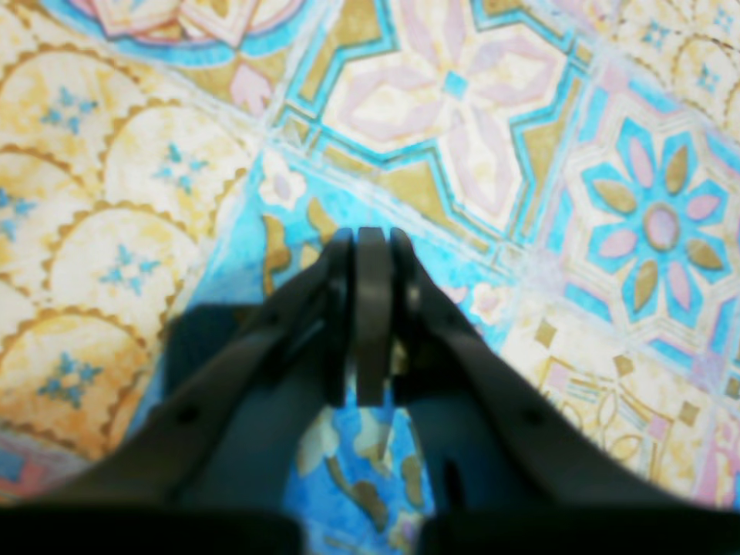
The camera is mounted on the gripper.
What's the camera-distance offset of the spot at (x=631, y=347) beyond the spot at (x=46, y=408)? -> 2.0 in
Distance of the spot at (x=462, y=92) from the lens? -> 6.3 in
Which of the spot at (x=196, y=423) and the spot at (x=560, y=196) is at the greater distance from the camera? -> The spot at (x=560, y=196)
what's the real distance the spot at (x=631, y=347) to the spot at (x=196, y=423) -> 7.0 in
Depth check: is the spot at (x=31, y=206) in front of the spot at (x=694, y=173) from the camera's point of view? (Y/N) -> Y
